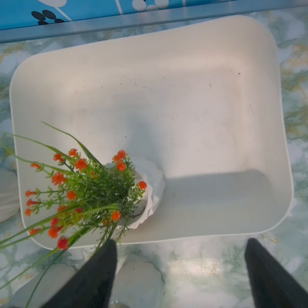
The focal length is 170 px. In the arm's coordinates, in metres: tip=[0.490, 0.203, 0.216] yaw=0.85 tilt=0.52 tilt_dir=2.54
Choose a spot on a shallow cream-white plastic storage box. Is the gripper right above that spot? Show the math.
Shallow cream-white plastic storage box: pixel (186, 100)
Spot straight below the gripper: (185, 189)
Gap right in the picture ≈ 0.002 m
Gap up in the picture ≈ 0.140 m
Picture right, in the arm's axes = (cos(yaw), sin(yaw)) = (cos(0.85), sin(0.85)) = (0.660, 0.751)
Picture up, in the arm's axes = (-sin(yaw), cos(yaw)) = (-0.751, 0.660)
Move = gap right * picture right + gap up * picture up = 0.002 * (0.660, 0.751) + 0.140 * (-0.751, 0.660) = (-0.104, 0.094) m
New position = tip + move = (0.490, 0.203) + (-0.104, 0.094) = (0.386, 0.297) m
Length of the move = sqrt((-0.104)^2 + 0.094^2) = 0.140 m
Lined up (within 0.02 m)? 0.140 >= 0.02, so no
